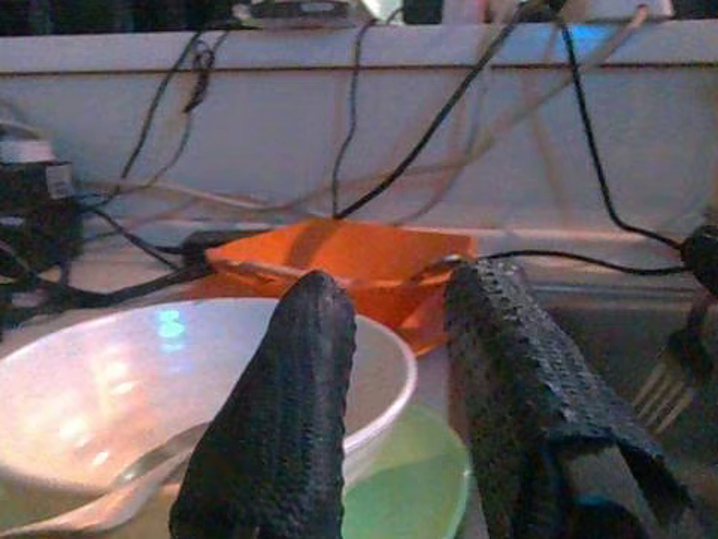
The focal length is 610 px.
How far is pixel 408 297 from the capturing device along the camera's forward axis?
1.321ft

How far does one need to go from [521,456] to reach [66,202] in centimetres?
67.1

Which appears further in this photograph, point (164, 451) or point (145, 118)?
point (145, 118)

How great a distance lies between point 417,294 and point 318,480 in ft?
1.126

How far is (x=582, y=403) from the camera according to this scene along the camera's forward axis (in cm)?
6.5

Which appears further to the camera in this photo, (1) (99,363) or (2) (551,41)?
(2) (551,41)

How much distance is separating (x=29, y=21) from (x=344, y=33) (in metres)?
0.391

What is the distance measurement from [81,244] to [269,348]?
651mm

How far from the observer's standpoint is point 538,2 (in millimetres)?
554

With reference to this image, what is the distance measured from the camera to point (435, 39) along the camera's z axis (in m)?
0.566

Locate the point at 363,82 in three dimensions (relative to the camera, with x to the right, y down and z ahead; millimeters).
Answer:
(4, -187, 595)

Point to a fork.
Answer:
(703,308)

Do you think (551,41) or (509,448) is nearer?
(509,448)

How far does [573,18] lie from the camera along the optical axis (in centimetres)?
54.3

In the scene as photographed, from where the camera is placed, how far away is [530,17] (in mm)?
558

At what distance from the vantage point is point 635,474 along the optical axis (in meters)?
0.062

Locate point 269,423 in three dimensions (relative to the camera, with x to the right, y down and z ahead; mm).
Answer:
(-10, 17, 67)

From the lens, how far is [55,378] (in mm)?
250
